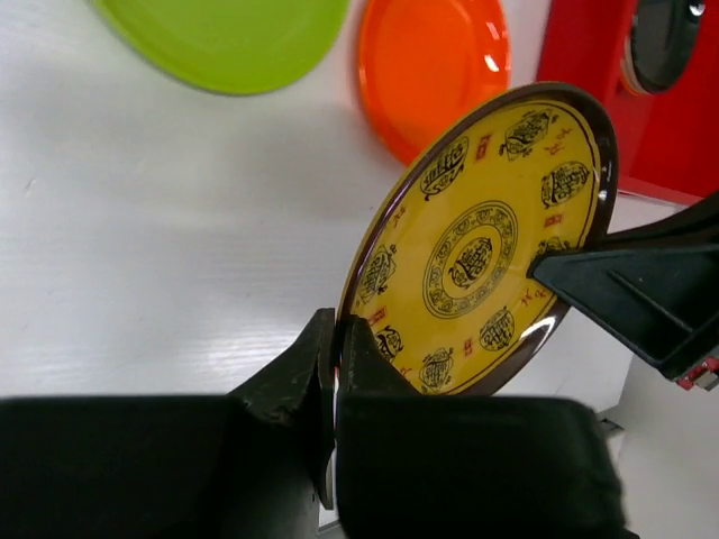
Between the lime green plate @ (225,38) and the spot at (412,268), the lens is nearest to the spot at (412,268).
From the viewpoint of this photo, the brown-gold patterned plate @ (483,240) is 0.188 metres away.
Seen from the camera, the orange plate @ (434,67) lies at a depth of 0.327 metres.
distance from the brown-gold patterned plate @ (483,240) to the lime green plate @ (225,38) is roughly 0.176 metres
